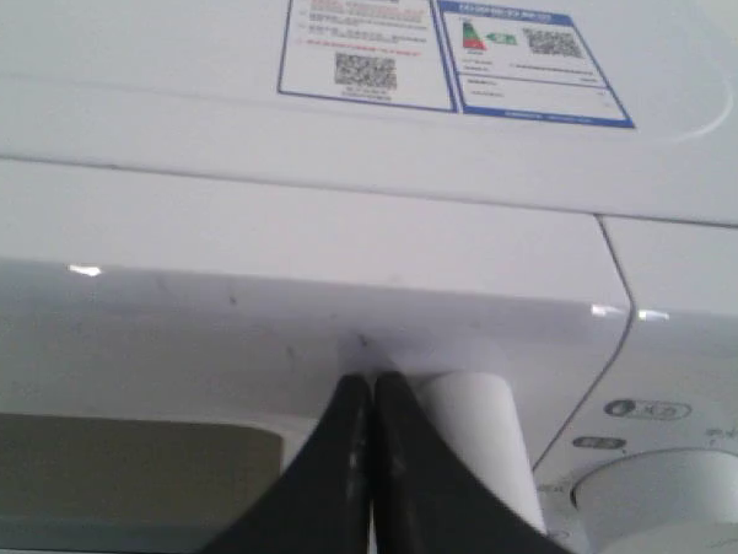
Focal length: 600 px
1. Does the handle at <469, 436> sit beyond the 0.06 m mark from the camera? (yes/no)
Yes.
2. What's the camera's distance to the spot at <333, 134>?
0.138 m, roughly.
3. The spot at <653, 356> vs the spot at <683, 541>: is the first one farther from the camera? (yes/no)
No.
